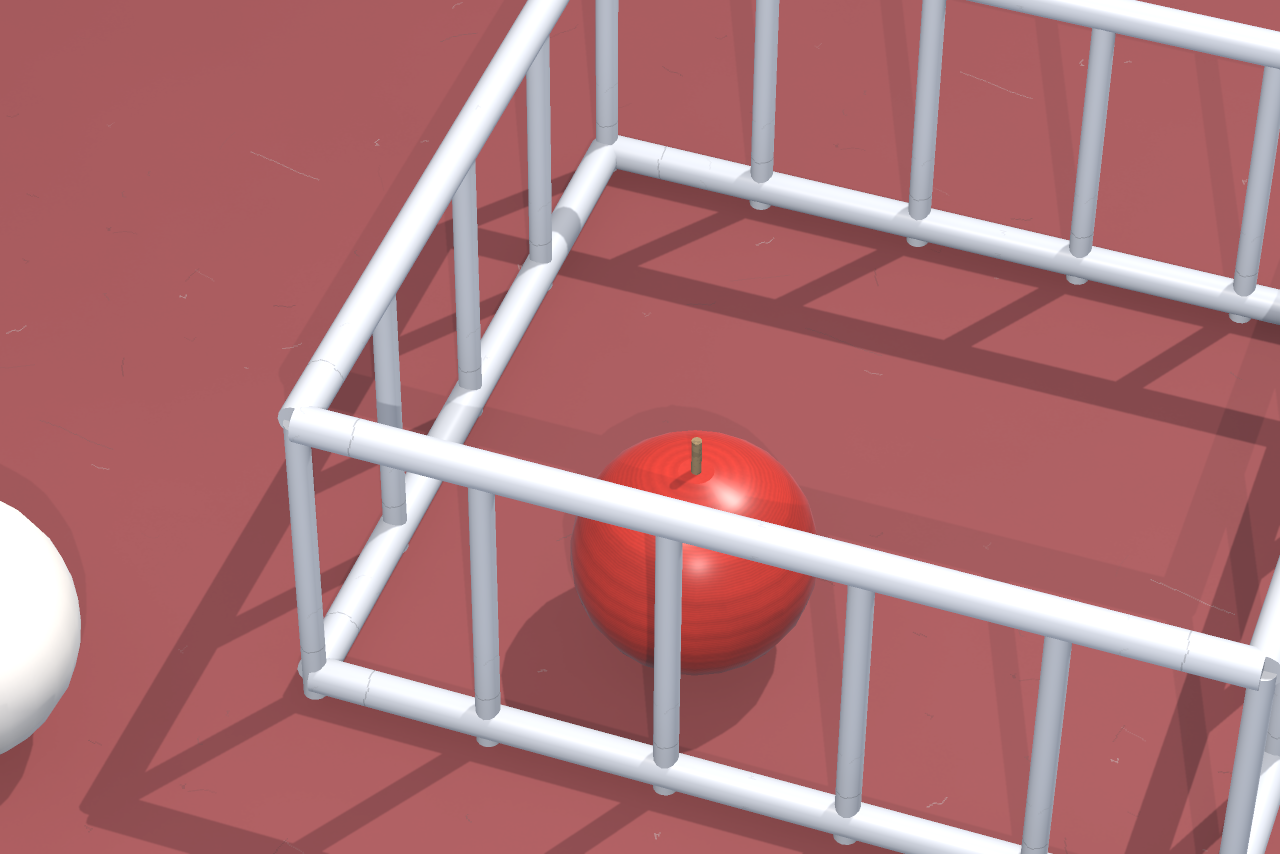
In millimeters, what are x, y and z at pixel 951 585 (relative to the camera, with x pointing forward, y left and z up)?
(890, -68, -35)

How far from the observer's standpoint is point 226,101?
1.156 metres

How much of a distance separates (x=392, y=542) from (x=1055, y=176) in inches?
9.24

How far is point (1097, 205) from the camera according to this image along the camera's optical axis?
1.125 meters

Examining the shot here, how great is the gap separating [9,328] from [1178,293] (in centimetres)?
31.3

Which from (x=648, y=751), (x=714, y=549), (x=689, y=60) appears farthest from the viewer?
(x=689, y=60)

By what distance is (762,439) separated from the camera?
1058 millimetres

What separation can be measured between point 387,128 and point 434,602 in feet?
0.606

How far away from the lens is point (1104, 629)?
0.881 meters

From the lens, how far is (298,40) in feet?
3.857

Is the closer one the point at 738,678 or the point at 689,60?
the point at 738,678

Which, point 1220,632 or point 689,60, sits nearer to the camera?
point 1220,632

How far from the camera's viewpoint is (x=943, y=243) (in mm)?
1107

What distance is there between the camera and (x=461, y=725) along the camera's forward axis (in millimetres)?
977

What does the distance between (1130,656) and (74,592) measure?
25.4cm

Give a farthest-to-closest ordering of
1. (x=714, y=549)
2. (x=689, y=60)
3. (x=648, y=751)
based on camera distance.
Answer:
(x=689, y=60)
(x=648, y=751)
(x=714, y=549)

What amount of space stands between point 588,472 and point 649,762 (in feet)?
0.358

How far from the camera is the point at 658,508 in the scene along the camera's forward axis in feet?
2.972

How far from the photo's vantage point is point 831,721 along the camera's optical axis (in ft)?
3.242

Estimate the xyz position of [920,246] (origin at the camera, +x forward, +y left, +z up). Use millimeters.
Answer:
(1113, -77, 49)

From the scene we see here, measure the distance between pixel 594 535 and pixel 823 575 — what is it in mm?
91

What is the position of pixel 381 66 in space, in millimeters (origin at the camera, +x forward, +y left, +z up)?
(1167, 74, 104)

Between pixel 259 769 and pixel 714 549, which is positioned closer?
pixel 714 549
